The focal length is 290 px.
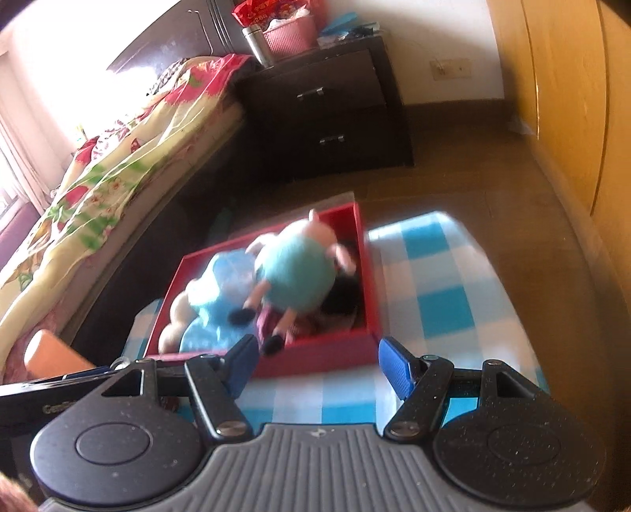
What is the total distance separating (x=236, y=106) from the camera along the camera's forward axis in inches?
35.40

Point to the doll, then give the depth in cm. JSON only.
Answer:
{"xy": [298, 272], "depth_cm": 24.3}

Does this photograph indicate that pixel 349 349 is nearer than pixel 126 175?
Yes

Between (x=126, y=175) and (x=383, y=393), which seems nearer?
(x=383, y=393)

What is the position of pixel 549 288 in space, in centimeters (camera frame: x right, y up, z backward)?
(51.4, -3.5, -49.9)

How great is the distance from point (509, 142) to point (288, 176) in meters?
0.915

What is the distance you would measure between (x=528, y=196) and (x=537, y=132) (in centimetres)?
24.1

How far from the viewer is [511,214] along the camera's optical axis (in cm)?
67.0

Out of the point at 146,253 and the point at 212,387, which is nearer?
the point at 212,387

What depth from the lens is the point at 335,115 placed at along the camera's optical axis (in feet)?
2.879

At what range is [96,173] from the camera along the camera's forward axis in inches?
26.96

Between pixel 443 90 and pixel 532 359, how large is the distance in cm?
123.2

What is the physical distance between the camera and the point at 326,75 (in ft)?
2.512

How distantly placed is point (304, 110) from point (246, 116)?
0.755ft

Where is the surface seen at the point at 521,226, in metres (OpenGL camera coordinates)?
(0.538, 0.123, -0.633)

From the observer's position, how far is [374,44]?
2.137 feet

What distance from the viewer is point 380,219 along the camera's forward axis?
0.840 m

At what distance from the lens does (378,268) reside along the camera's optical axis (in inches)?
14.30
